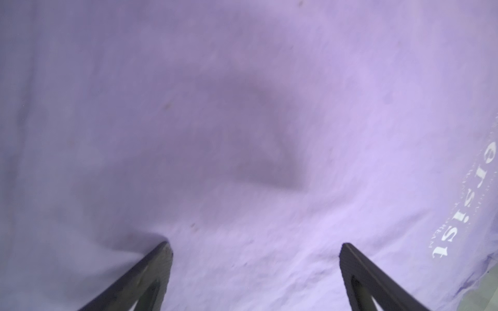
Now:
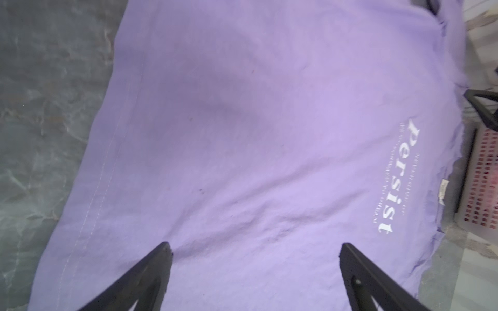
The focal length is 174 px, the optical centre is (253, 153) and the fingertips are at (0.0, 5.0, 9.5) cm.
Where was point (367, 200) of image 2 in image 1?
[428, 221]
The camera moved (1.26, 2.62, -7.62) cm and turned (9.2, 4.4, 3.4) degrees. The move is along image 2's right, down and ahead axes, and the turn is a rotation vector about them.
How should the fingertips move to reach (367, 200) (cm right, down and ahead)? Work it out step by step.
In image 1: (428, 221)
Lens distortion: small
Corrected for the turn = (428, 221) rotated by (-9.2, -4.4, -3.4) degrees = (418, 239)
Parallax in x = 418 - 367 = 51 px
Pixels from centre = 418 - 253 = 165 px
Depth = (focal length × move right - pixels from centre × move ahead) / parallax = (174 × 1.26 - 165 × (-7.62)) / 51 = (219.24 - (-1257.3)) / 51 = 1476.54 / 51 = 29.0 cm
Right of the camera ≈ 19.0 cm
Down from the camera ≈ 7.3 cm
Offset = (right, down, depth) - fingertips = (19.0, 7.3, 29.0) - (0.0, 5.0, 9.5) = (19.0, 2.3, 19.5) cm
Between the fingers? no
